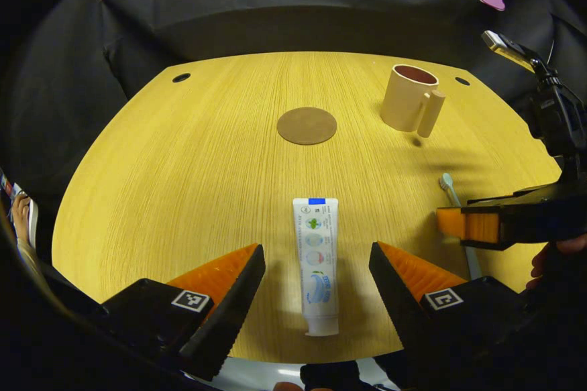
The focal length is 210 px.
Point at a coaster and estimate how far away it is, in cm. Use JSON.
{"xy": [308, 123], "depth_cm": 34.1}
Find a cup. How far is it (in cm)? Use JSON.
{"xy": [412, 103], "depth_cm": 28.7}
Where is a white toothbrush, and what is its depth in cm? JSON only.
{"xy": [474, 269], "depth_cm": 17.8}
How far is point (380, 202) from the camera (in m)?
0.25
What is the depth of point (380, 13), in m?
0.44
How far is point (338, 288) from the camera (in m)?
0.18
